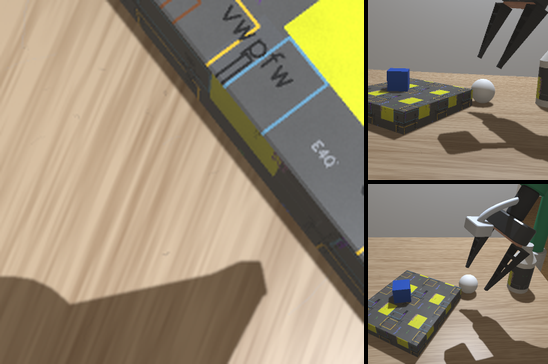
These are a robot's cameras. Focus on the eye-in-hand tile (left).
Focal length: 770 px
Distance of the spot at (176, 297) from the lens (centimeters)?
22.6 centimeters from the camera.

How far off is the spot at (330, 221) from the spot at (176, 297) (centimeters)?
Best guess: 5.7 centimeters.

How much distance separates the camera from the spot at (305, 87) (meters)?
Looks like 0.198 meters.

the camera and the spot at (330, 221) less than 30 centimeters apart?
yes

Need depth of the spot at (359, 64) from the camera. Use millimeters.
Roughly 199 millimeters from the viewpoint.

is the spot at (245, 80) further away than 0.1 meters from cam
yes

